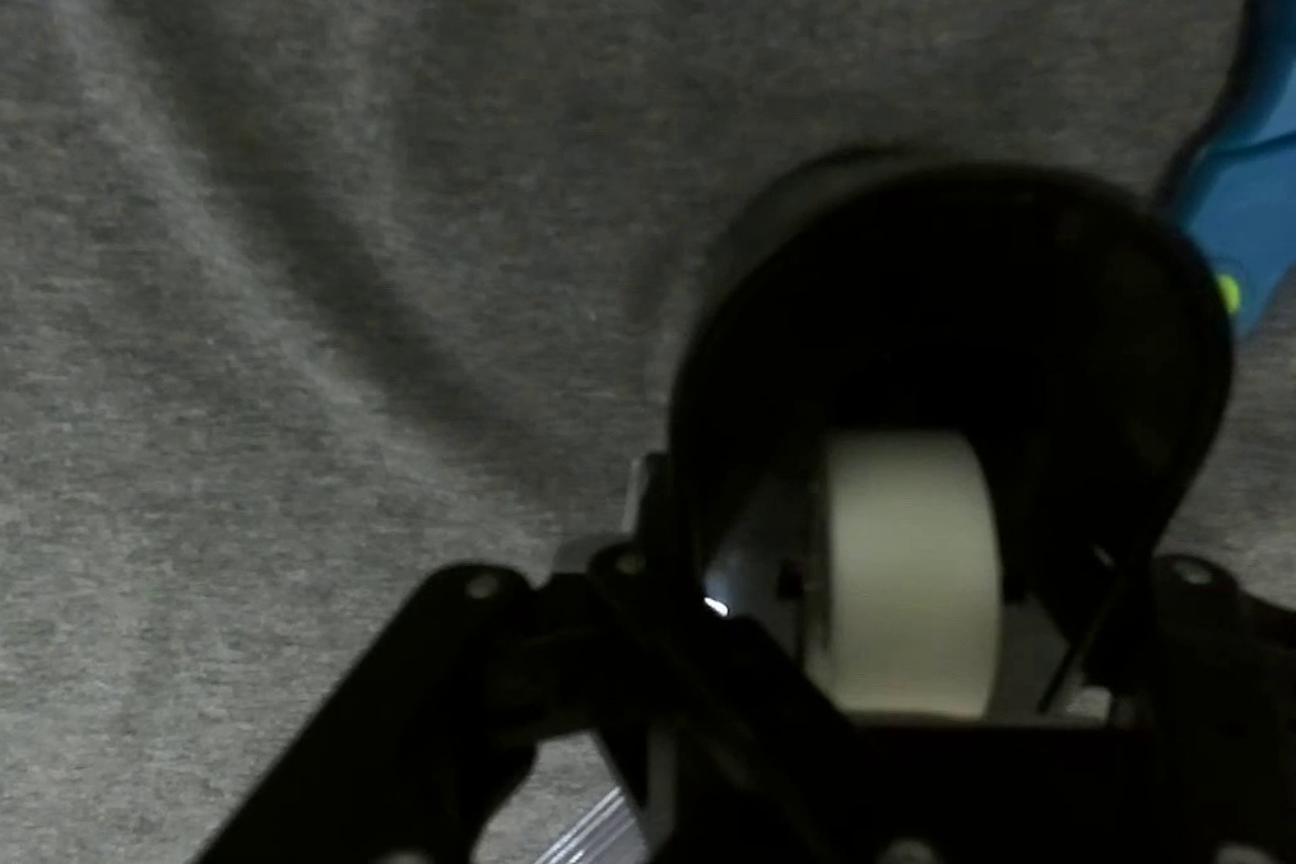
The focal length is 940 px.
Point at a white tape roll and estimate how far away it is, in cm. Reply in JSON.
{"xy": [910, 611], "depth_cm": 11.4}
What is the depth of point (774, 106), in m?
0.150
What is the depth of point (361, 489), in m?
0.182
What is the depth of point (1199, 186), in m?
0.148
